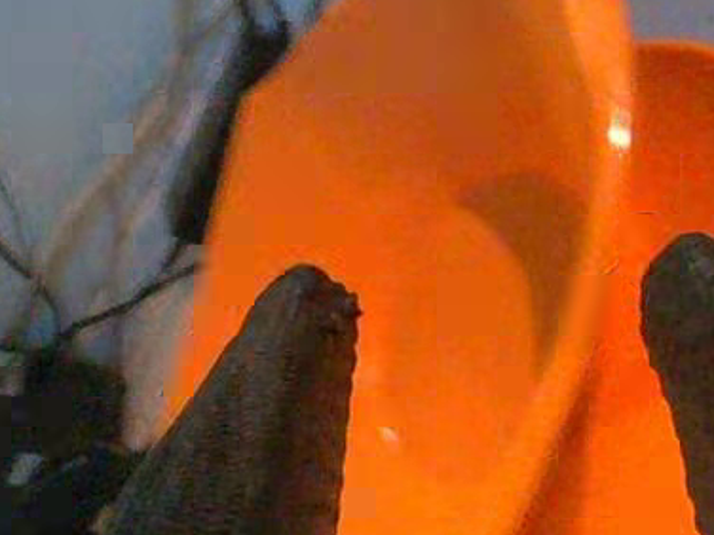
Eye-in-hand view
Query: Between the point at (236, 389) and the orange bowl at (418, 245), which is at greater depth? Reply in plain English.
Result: Out of the point at (236, 389) and the orange bowl at (418, 245), the one further from the camera is the orange bowl at (418, 245).
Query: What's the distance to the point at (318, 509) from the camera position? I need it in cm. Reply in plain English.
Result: Judging by eye, the point at (318, 509) is 7.9 centimetres from the camera.
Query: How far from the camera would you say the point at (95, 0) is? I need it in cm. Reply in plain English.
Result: In this image, the depth of the point at (95, 0) is roughly 44.3 centimetres.
